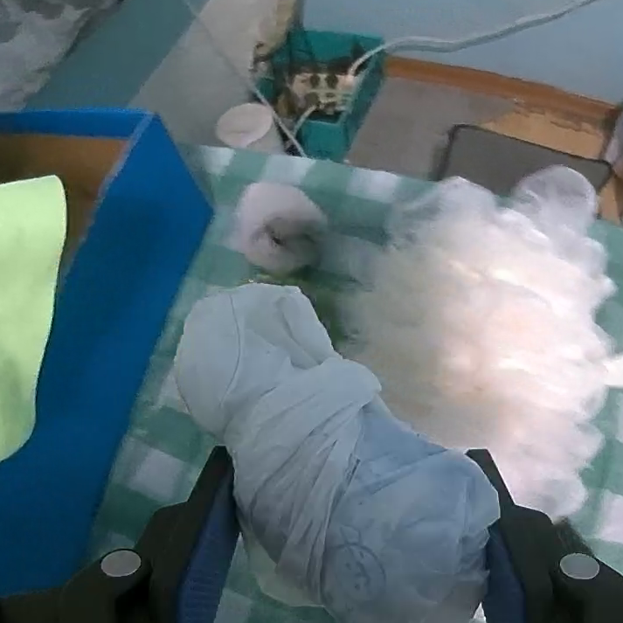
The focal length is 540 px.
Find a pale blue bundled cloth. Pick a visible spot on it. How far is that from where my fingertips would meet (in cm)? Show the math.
Where the fingertips would meet: at (355, 475), depth ≈ 12.9 cm
Pale blue bundled cloth: at (364, 520), depth ≈ 9.3 cm
Forward = object depth − fingertip depth = 9.3 − 12.9 = -3.6 cm
Right of the fingertips ≈ 0.1 cm
Down from the fingertips ≈ -0.1 cm
Distance = √(forward² + right² + down²) = √((-3.6)² + 0.1² + (-0.1)²) = 3.6 cm
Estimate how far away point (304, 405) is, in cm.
10.7
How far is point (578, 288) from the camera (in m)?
0.21
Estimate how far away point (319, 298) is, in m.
0.34
